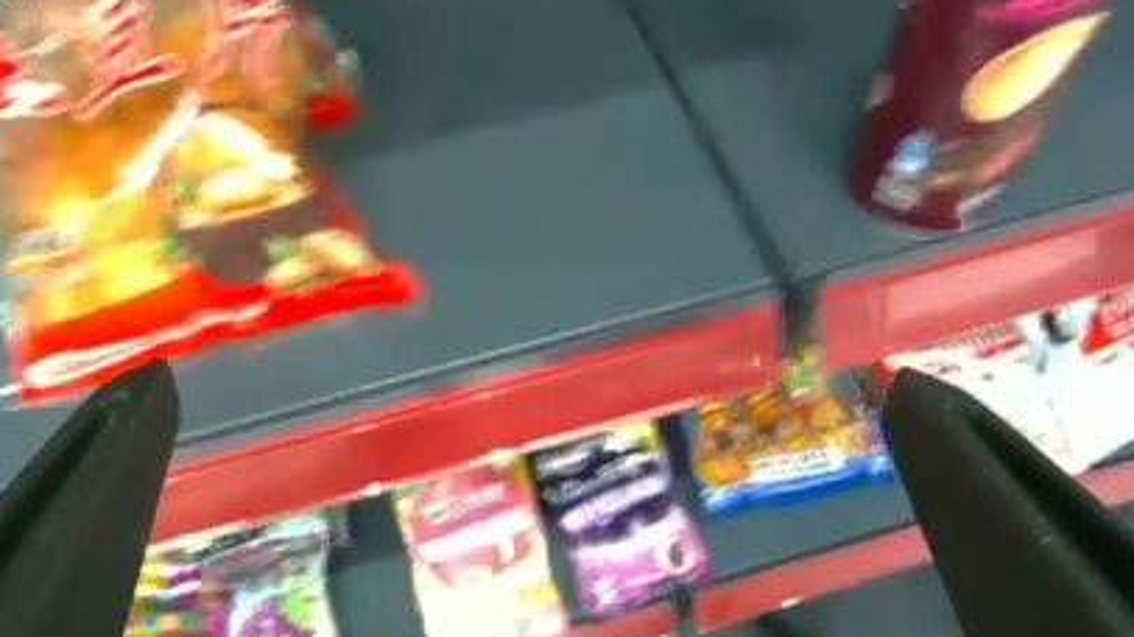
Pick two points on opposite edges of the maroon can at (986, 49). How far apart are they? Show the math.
Physical size ≈ 6.4 cm
Opposite edges: (906, 3), (1058, 91)
Apparent size = √((1058 − 906)² + (91 − 3)²) = 176 px
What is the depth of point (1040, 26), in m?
0.31
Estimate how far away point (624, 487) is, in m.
0.79
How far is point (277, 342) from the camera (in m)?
0.40
